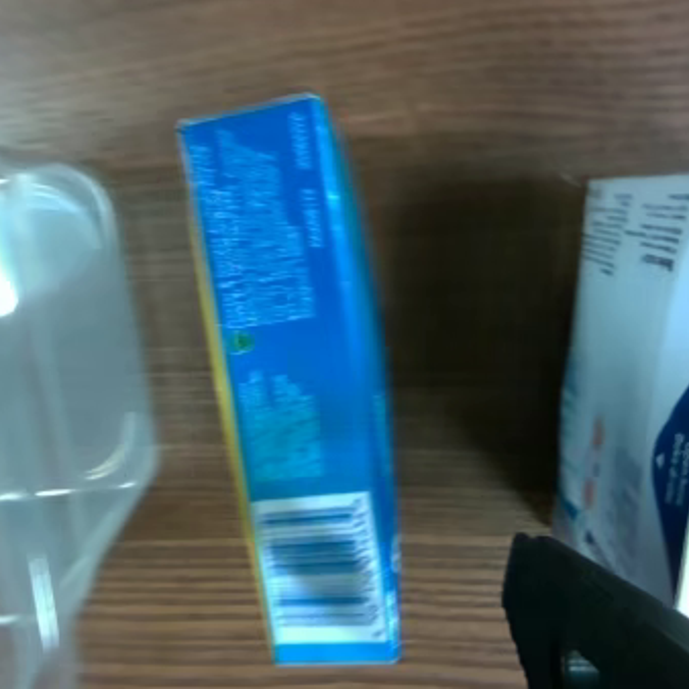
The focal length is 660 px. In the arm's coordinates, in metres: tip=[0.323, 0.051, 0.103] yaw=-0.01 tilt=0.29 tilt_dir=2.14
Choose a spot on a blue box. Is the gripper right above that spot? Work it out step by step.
Blue box: pixel (298, 359)
Going straight down, the gripper lands at: (279, 459)
Offset right in the image ≈ 0.004 m
Offset up in the image ≈ 0.021 m
Image right, in the arm's axes = (cos(yaw), sin(yaw)) = (cos(-0.01), sin(-0.01)) = (1.000, -0.010)
Image up, in the arm's axes = (-sin(yaw), cos(yaw)) = (0.010, 1.000)
Move = offset right * image right + offset up * image up = 0.004 * (1.000, -0.010) + 0.021 * (0.010, 1.000) = (0.004, 0.021) m
New position = tip + move = (0.323, 0.051) + (0.004, 0.021) = (0.327, 0.072) m
Length of the move = sqrt(0.004^2 + 0.021^2) = 0.021 m
Lined up (within 0.02 m)? 0.021 >= 0.02, so no
